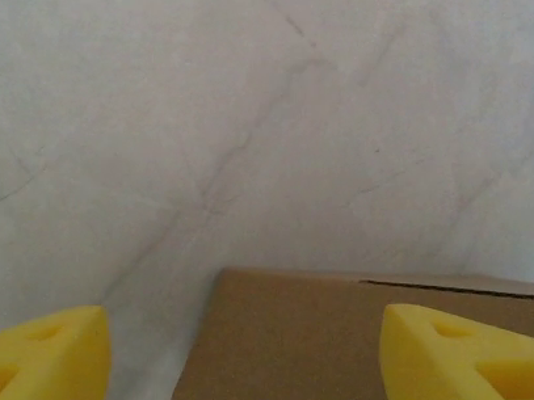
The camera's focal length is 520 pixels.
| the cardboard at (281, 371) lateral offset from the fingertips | Right: 1.0 cm. |
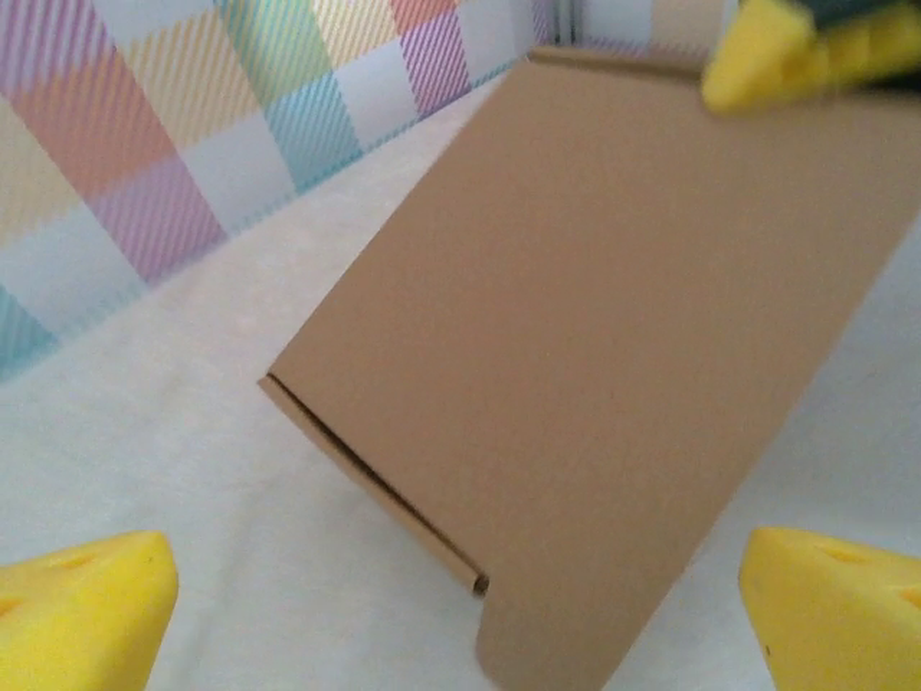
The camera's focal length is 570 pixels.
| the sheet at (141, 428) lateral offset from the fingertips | Left: 21.1 cm. |
